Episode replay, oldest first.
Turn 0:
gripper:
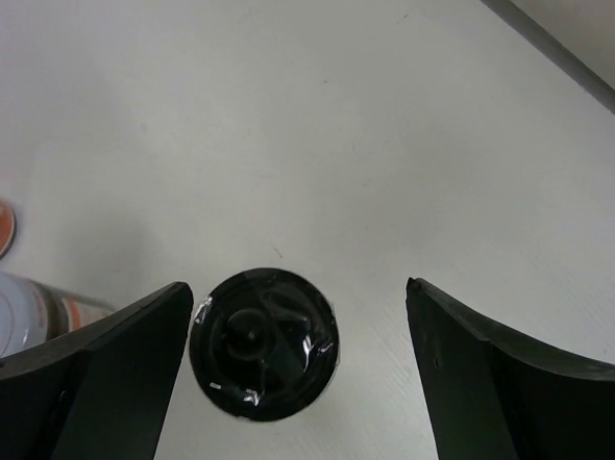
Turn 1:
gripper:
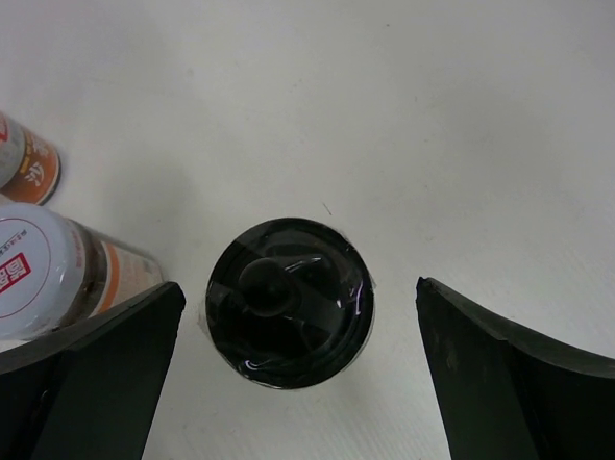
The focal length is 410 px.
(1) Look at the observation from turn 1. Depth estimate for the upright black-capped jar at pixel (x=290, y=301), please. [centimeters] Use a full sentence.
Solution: The upright black-capped jar at pixel (x=290, y=301) lies at roughly 13.5 centimeters from the camera.
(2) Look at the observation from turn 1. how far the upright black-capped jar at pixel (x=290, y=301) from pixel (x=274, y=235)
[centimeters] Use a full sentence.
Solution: The actual distance between the upright black-capped jar at pixel (x=290, y=301) and pixel (x=274, y=235) is close to 2.7 centimeters.
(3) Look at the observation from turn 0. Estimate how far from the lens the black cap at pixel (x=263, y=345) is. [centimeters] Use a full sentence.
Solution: The black cap at pixel (x=263, y=345) lies at roughly 15.6 centimeters from the camera.
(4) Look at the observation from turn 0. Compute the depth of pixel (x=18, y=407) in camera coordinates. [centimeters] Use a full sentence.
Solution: The depth of pixel (x=18, y=407) is 6.3 centimeters.
